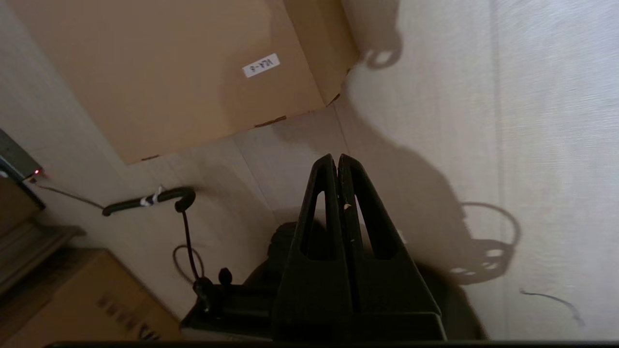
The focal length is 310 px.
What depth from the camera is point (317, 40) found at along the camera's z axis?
292 mm

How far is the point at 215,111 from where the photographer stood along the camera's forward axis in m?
0.332

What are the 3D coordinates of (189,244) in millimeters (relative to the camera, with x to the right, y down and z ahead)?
(-287, 163, 735)

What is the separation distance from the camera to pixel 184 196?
2.061ft

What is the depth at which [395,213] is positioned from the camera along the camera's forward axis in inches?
20.18

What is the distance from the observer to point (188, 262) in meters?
0.851

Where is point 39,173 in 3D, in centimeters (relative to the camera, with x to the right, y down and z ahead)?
(-76.4, -0.6, 86.6)

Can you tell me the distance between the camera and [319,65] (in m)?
0.286

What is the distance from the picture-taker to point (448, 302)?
1.700 feet

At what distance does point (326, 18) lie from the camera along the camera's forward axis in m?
0.316

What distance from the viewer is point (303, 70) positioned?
0.271 metres
